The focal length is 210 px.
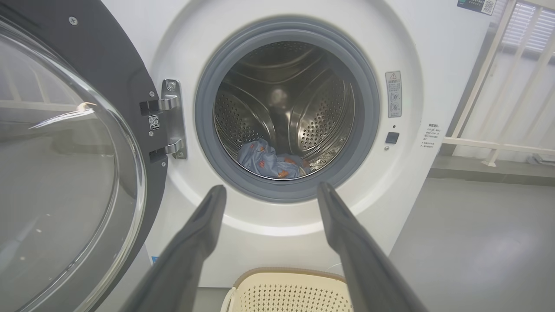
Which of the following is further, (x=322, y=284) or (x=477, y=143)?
(x=477, y=143)

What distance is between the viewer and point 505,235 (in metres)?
0.812

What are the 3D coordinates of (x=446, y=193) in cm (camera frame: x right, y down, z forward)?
(87.6, 22.2, 105.5)

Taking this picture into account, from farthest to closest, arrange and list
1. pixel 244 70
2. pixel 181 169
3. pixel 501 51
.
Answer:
1. pixel 501 51
2. pixel 244 70
3. pixel 181 169

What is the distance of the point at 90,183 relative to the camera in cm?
25.8

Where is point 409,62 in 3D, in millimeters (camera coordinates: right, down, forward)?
(217, -143, 336)

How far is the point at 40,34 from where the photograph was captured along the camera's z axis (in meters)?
0.174

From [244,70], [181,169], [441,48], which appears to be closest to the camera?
[441,48]

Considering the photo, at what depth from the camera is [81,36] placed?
206 millimetres

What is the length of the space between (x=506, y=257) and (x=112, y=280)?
115.2 cm

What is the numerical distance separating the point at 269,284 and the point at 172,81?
0.476 meters

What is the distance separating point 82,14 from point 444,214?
4.111ft

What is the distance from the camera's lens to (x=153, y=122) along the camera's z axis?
308mm

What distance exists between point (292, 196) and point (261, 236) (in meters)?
0.116

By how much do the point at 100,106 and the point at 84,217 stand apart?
0.163 metres

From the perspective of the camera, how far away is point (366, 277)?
0.184 feet

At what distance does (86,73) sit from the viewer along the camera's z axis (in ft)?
0.713

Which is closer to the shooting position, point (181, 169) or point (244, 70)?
point (181, 169)

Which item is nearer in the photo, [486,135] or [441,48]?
[441,48]

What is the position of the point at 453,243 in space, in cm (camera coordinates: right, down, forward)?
(66.9, 34.9, 76.2)

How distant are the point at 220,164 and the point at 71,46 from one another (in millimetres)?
268

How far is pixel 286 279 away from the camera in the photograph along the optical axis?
490mm

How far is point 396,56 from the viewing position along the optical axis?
336 mm
